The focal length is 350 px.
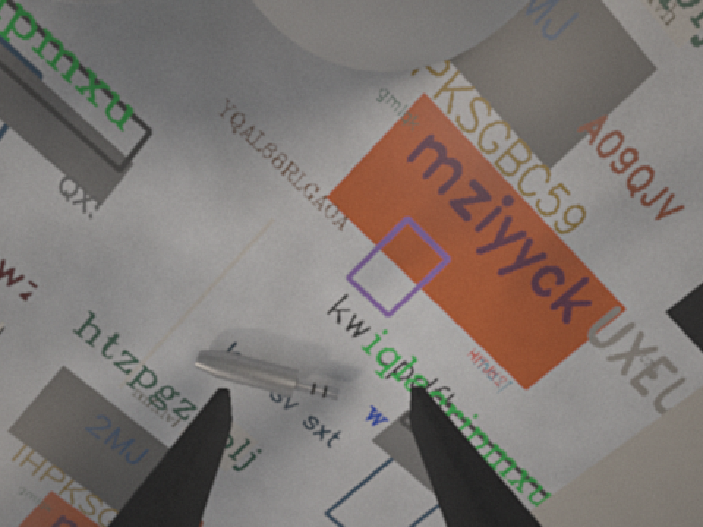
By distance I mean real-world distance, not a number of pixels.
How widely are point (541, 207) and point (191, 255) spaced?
100 mm

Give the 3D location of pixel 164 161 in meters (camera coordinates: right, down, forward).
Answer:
(-0.052, -0.028, 0.092)

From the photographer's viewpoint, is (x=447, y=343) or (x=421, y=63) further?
(x=447, y=343)

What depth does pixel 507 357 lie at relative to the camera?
0.112 metres

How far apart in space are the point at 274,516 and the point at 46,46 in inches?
6.28

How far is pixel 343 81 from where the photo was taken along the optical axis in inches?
3.60

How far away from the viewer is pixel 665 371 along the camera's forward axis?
117mm

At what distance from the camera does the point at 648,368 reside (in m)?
0.116

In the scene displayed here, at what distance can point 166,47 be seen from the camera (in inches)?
3.38

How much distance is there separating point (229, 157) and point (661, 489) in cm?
157.6

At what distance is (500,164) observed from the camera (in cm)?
9.9

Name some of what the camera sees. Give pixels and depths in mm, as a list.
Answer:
- plug (259, 374): 99 mm

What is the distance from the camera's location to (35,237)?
0.093 meters

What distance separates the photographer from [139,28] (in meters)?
0.084

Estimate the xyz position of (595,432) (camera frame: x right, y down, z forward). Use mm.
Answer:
(77, 54, 120)

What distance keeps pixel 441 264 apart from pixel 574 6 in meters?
0.071
